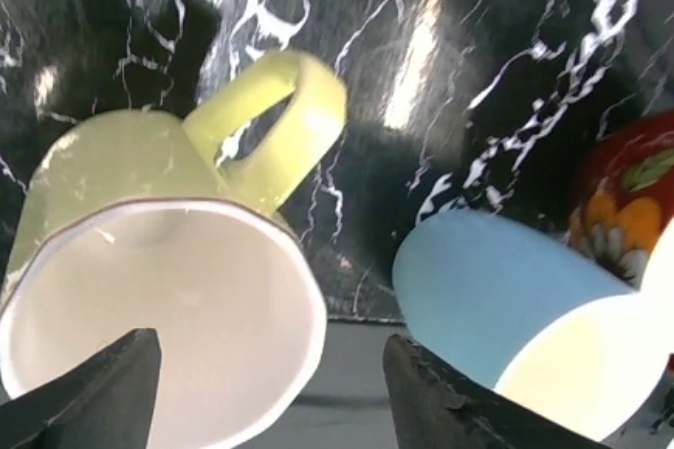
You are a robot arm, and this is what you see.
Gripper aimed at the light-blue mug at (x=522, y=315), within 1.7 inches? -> No.
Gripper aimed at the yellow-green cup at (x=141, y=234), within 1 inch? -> No.
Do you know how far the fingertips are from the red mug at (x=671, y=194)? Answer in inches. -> 7.2 inches.
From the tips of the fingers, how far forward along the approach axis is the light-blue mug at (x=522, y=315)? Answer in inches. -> 1.8 inches.
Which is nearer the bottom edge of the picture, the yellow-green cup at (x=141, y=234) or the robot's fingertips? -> The robot's fingertips.
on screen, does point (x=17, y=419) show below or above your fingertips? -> Below.
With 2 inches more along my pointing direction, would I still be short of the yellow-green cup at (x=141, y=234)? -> Yes.
